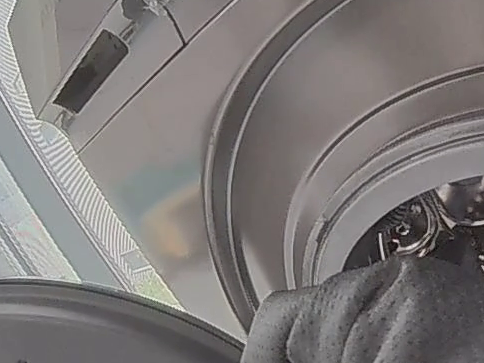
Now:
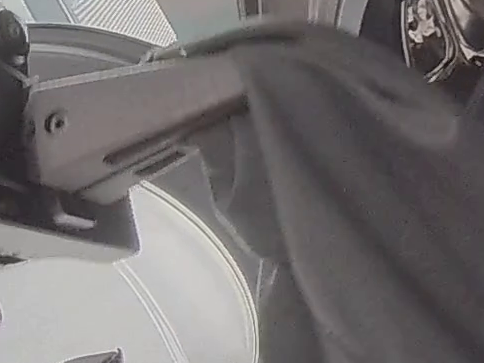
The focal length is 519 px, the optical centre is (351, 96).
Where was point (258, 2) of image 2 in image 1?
[230, 242]
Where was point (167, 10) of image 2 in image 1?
[138, 243]
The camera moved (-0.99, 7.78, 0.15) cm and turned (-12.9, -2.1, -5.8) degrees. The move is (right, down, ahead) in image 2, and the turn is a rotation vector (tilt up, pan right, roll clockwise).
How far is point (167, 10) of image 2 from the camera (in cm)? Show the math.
Same point in image 1: (138, 243)
Lens distortion: too large to triangulate
Depth by eye ≈ 39.7 cm
